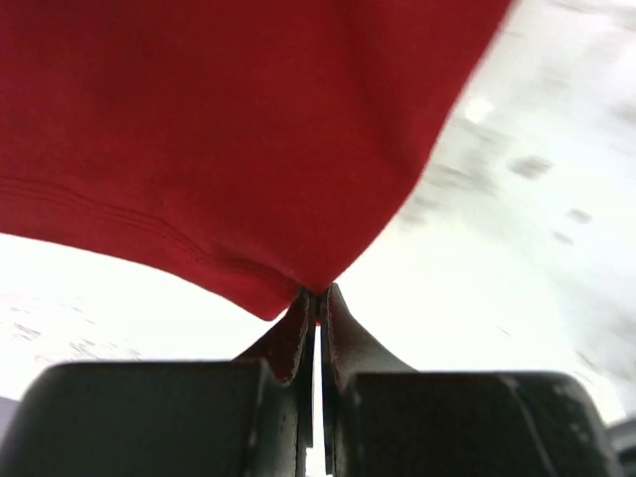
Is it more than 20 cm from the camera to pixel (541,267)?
no
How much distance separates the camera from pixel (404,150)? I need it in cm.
13.5 cm
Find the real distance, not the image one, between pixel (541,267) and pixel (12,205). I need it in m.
0.229 m
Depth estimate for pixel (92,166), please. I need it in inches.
5.7 in
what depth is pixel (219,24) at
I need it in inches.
4.3 in
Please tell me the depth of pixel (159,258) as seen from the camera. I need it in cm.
17.7 cm
